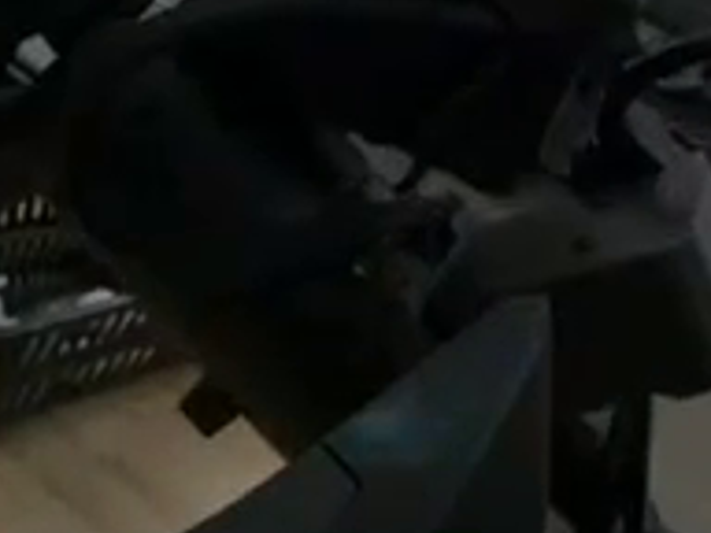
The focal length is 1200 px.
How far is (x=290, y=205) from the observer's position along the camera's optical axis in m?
0.239

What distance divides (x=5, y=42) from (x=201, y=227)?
0.050m

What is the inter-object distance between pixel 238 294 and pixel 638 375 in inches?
3.16

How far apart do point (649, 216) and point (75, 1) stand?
0.114 m

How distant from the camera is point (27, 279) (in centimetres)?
47.4

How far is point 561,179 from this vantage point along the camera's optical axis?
238mm

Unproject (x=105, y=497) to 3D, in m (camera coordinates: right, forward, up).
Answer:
(-0.073, 0.402, -0.070)

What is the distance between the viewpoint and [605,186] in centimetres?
23.7

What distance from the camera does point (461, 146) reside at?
9.24 inches

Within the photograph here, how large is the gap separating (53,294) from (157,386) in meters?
0.056

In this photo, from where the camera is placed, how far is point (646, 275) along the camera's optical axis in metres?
0.226

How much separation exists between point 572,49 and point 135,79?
0.082 m

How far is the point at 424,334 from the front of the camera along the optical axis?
0.810 ft

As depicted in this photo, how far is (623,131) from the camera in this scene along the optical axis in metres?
0.235

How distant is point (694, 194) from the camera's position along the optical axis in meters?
0.236

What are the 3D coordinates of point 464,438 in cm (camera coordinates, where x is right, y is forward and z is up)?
(0.7, 7.7, -1.1)

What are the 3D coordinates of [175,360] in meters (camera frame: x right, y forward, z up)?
(-0.061, 0.461, -0.033)

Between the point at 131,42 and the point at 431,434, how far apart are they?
0.171 meters
